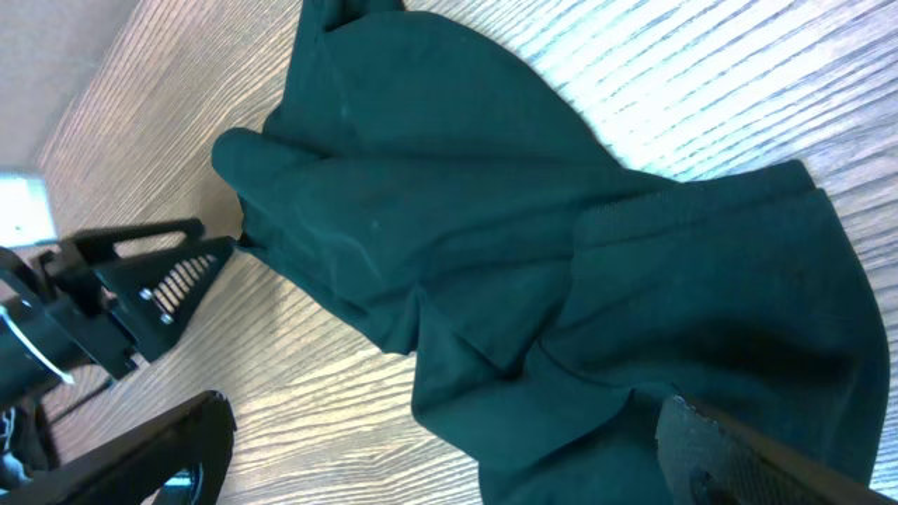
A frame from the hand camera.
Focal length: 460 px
(1) Does the garment near 591,288 lie closer than 20cm to the tips of the claw?
Solution: Yep.
